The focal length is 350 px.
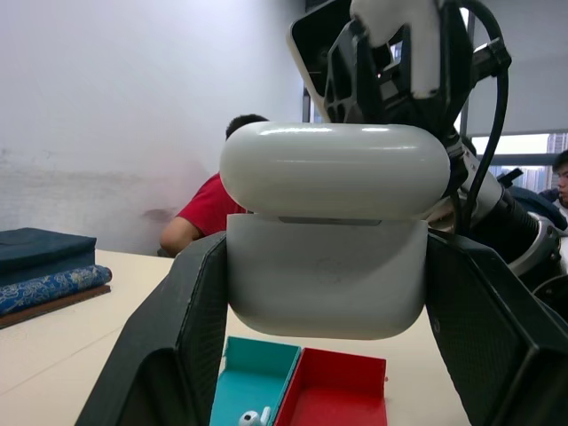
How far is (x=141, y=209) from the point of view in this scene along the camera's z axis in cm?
105.7

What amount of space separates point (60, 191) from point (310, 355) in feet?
2.573

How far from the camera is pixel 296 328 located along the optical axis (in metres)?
0.087

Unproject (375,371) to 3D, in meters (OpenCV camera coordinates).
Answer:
(0.083, 0.139, 0.311)

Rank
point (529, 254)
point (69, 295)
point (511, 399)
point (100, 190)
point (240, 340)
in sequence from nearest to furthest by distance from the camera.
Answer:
1. point (511, 399)
2. point (529, 254)
3. point (240, 340)
4. point (69, 295)
5. point (100, 190)

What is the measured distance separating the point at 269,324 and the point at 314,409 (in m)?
0.248

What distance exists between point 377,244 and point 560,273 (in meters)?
0.265

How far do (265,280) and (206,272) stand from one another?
17mm

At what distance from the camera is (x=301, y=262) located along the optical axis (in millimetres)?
86

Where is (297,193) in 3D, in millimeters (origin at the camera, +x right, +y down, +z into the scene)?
(3, -5, 77)

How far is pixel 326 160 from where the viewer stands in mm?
75

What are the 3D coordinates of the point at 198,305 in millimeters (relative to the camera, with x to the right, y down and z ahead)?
(-16, 17, 66)

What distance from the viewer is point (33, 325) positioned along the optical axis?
437 millimetres

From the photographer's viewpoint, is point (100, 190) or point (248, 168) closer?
point (248, 168)

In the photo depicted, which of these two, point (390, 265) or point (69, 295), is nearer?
point (390, 265)

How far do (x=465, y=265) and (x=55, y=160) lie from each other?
957 millimetres

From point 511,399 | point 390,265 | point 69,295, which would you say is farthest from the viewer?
point 69,295

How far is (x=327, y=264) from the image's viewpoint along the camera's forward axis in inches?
3.38

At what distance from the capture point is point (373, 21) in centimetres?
11.3

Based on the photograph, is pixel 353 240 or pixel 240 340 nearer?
pixel 353 240

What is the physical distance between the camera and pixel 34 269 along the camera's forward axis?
1.887 ft

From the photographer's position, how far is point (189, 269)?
0.075 metres
